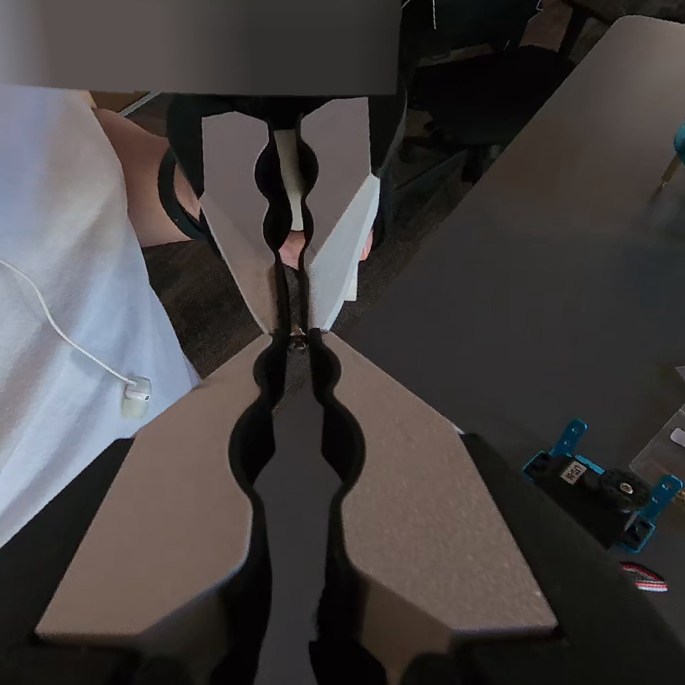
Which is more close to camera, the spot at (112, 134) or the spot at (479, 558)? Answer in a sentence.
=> Between the spot at (479, 558) and the spot at (112, 134), the nearer to the camera turns out to be the spot at (479, 558).
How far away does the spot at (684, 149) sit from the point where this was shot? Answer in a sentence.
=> The spot at (684, 149) has a depth from the camera of 41 centimetres.
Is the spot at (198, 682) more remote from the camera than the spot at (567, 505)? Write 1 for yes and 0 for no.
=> 0
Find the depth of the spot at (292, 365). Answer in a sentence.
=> The image puts the spot at (292, 365) at a depth of 35 centimetres.
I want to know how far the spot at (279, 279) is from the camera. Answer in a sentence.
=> The spot at (279, 279) appears at a camera distance of 16 centimetres.
